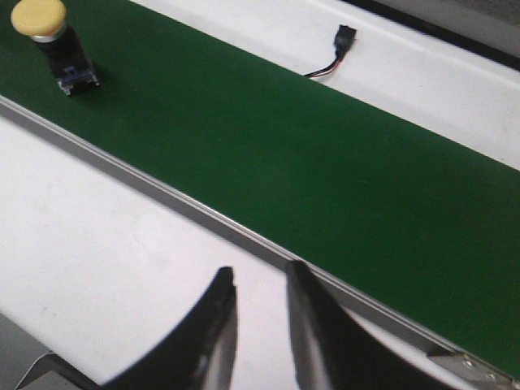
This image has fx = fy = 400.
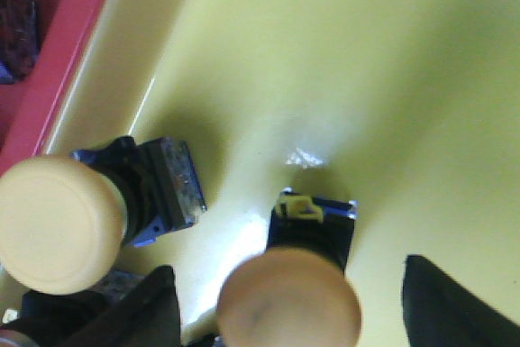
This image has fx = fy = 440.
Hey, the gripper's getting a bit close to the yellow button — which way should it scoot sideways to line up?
Left.

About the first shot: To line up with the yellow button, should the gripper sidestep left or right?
Left.

